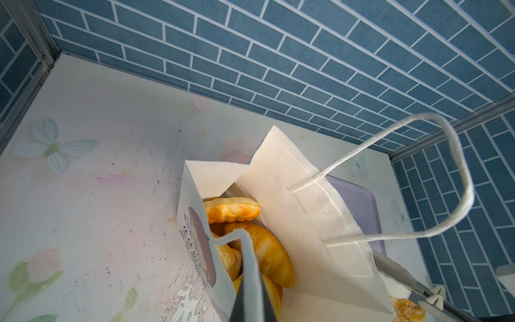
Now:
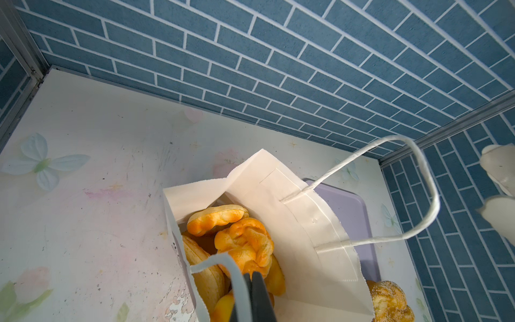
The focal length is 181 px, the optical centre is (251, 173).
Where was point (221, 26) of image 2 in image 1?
[233, 9]
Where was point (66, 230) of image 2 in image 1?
[76, 213]
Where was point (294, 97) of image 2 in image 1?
[304, 86]
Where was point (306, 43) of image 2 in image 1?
[320, 27]
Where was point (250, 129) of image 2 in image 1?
[259, 119]
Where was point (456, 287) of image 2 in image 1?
[468, 286]
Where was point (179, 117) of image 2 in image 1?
[188, 105]
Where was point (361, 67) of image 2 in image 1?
[377, 54]
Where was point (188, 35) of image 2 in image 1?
[199, 19]
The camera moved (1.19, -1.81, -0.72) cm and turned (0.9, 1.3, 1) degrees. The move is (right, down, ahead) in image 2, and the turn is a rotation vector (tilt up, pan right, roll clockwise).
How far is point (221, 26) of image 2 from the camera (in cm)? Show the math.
Match in image 1: (233, 9)
Lens distortion: small, but non-square pixels can throw off triangulation
Depth by eye ≈ 38.9 cm
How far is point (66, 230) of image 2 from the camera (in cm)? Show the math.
Match in image 1: (76, 213)
Lens distortion: small, but non-square pixels can throw off triangulation
Depth by eye ≈ 32.4 cm
